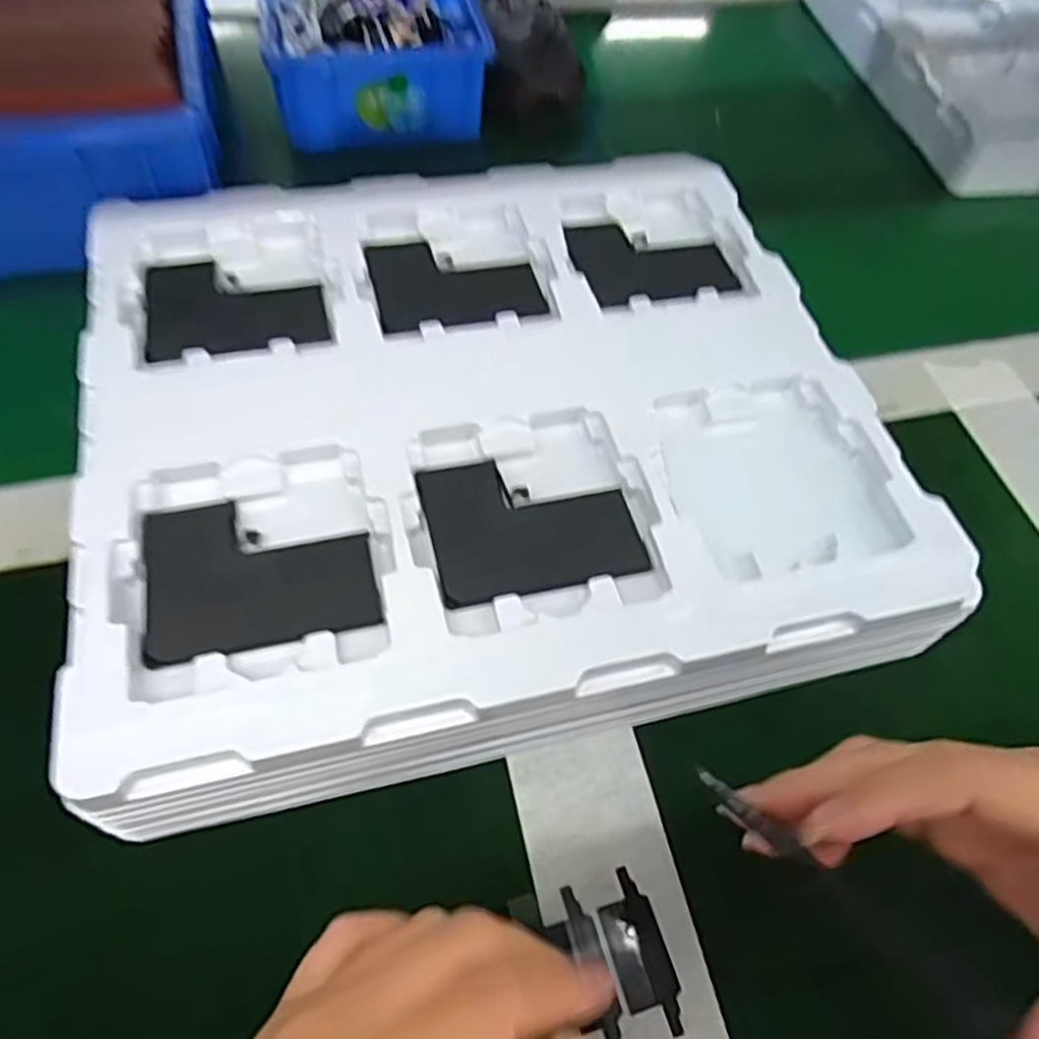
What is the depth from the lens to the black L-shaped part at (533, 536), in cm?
28.4
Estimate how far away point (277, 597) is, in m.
0.26
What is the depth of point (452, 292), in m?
0.35
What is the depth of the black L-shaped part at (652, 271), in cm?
37.4
